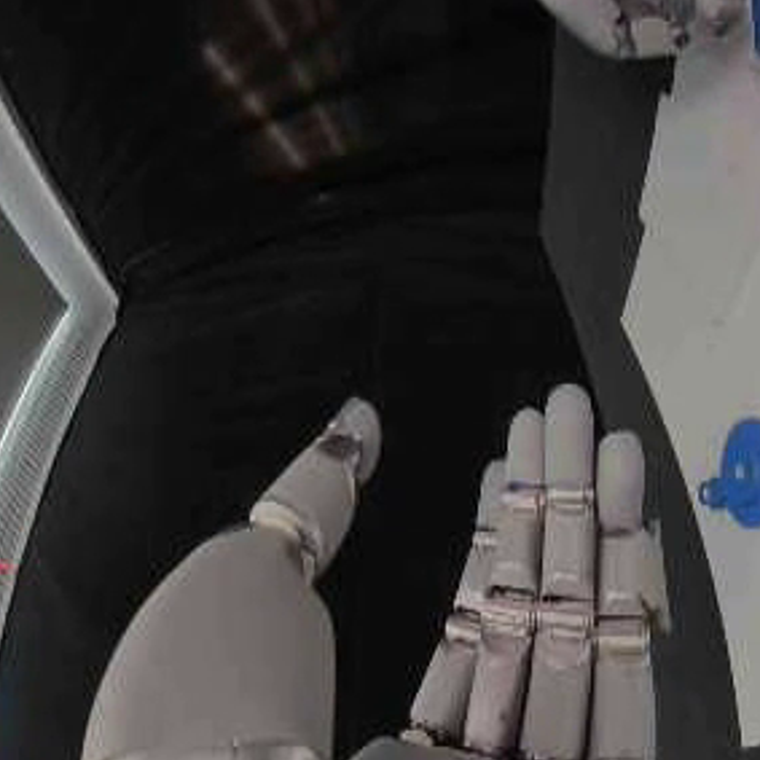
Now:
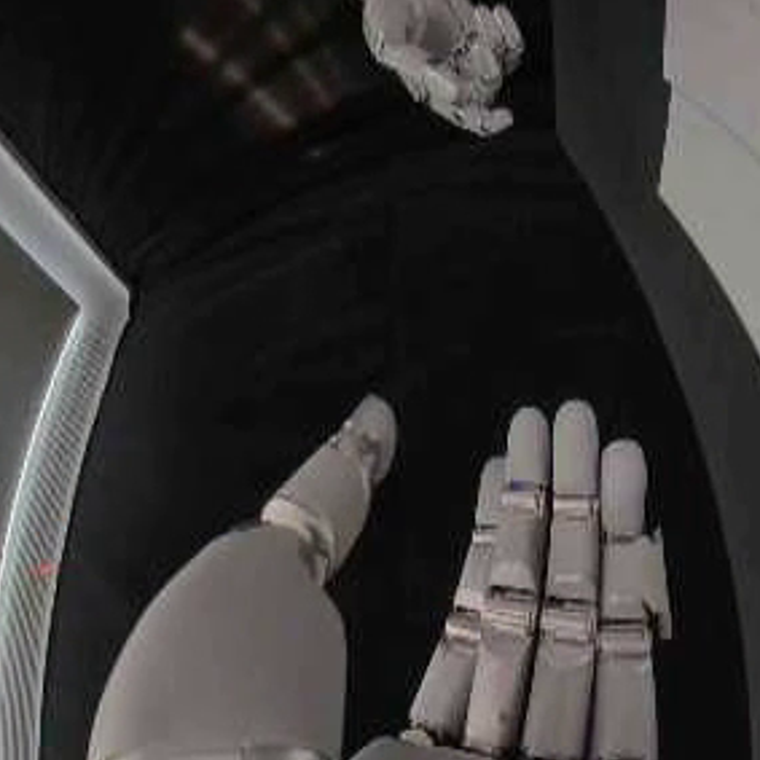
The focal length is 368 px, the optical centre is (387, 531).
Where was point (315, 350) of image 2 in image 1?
[291, 401]
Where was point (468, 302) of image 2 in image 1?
[440, 380]
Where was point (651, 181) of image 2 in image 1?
[617, 309]
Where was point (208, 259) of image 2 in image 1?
[199, 283]
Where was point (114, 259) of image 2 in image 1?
[107, 263]
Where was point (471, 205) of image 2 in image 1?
[455, 282]
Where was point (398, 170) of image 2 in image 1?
[391, 233]
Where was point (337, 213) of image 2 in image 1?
[327, 265]
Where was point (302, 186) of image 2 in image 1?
[298, 231]
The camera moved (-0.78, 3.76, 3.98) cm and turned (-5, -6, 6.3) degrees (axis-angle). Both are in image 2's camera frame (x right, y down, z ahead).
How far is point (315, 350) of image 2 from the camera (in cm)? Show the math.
Same point in image 1: (291, 401)
Lens distortion: too large to triangulate
Depth: about 85.8 cm
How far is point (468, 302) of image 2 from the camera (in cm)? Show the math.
Same point in image 1: (440, 380)
Lens distortion: too large to triangulate
Depth: about 76.0 cm
